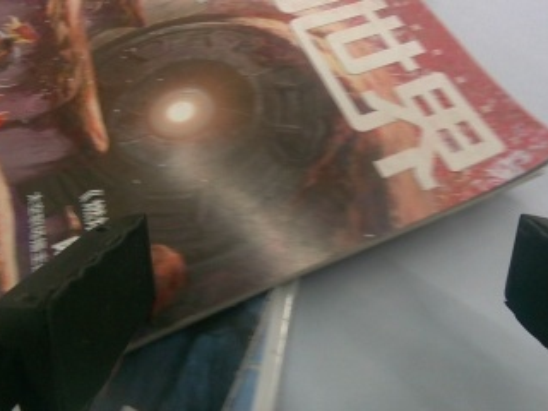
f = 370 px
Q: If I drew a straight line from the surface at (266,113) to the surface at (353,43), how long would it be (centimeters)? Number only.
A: 4.7
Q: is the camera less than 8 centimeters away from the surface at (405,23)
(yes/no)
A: no
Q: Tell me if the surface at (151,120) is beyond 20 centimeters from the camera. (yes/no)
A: no
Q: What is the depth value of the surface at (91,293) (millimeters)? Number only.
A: 67
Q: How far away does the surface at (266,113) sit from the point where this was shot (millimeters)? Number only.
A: 119
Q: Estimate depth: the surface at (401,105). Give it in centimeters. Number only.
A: 12.8
